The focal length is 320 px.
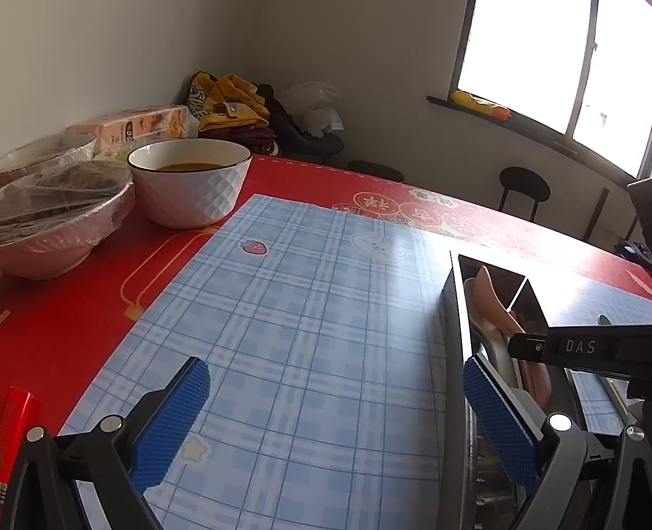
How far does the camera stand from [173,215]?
29.7 centimetres

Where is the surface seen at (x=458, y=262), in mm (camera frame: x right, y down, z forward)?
(122, -2, 272)

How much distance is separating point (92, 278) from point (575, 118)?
1.843 m

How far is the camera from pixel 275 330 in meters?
0.224

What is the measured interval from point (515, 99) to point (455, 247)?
1260 millimetres

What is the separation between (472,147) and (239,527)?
138.1cm

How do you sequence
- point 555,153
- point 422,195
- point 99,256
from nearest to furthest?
point 99,256 < point 422,195 < point 555,153

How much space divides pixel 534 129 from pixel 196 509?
157.1cm

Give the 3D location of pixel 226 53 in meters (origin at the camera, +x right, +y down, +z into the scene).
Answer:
(-0.364, -0.760, 0.906)

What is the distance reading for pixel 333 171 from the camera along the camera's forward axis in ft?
1.889

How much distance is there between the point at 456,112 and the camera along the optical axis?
1096 mm

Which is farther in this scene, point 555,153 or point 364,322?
point 555,153

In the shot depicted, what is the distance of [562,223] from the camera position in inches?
48.58

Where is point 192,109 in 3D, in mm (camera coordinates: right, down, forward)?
(-369, -428, 735)

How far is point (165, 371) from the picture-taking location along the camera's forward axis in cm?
17.4

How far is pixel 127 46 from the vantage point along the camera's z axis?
0.473 metres

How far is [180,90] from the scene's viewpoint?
0.750 meters

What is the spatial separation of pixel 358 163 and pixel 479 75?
0.722 meters

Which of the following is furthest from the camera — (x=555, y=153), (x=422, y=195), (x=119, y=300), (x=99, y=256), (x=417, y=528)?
(x=555, y=153)

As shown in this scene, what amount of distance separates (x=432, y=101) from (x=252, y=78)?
2.416 ft

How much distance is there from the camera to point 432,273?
0.328m

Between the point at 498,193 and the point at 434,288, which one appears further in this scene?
the point at 498,193
